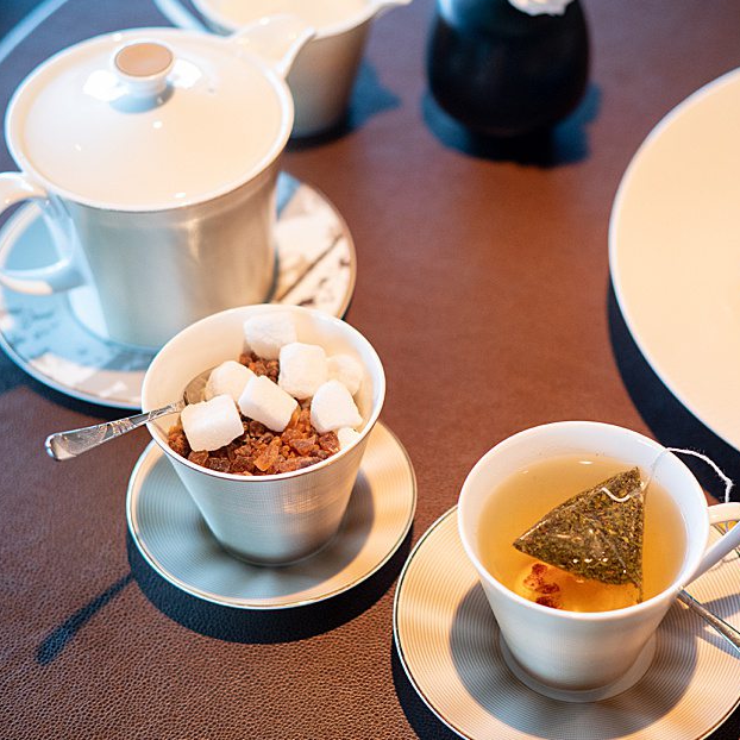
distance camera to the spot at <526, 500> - 60.3 centimetres
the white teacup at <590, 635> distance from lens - 56.1 centimetres
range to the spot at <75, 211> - 64.5 centimetres
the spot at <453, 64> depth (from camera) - 79.0 centimetres
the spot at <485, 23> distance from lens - 77.1 centimetres
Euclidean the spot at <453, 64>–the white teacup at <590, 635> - 32.8 centimetres
